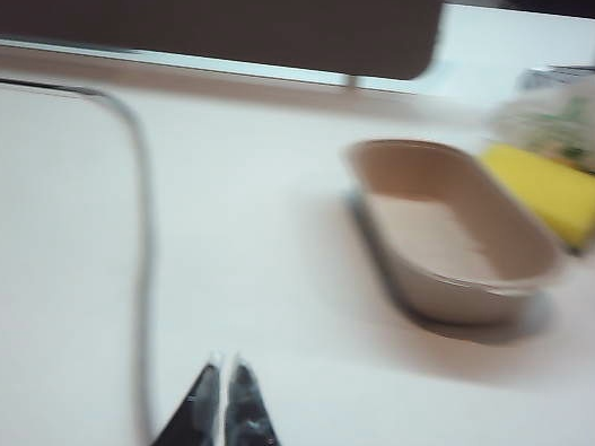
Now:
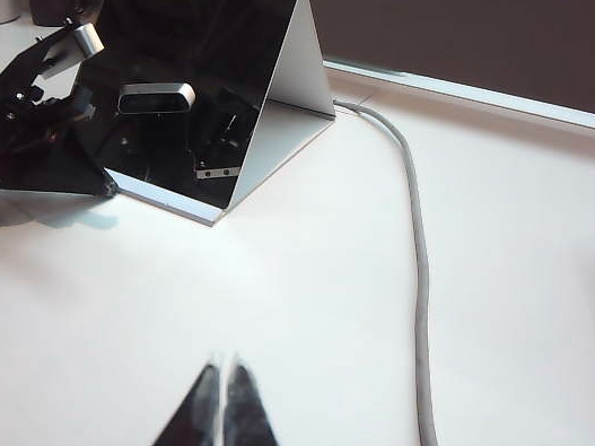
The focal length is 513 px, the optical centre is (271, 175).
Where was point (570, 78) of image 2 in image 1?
[284, 37]
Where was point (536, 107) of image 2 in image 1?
[264, 68]
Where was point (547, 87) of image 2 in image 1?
[267, 48]
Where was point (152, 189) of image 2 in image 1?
out of view
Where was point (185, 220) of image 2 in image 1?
out of view
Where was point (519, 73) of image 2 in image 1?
[242, 38]
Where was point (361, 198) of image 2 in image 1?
[91, 183]
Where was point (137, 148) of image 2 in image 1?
out of view
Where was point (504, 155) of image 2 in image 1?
[234, 116]
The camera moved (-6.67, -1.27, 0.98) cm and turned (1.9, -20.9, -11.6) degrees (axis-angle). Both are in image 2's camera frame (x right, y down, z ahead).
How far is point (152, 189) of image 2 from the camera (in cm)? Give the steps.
In image 1: out of view, so can't triangulate
Depth ~ 42.7 cm
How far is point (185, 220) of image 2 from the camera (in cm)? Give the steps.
In image 1: out of view, so can't triangulate
Depth ~ 39.8 cm
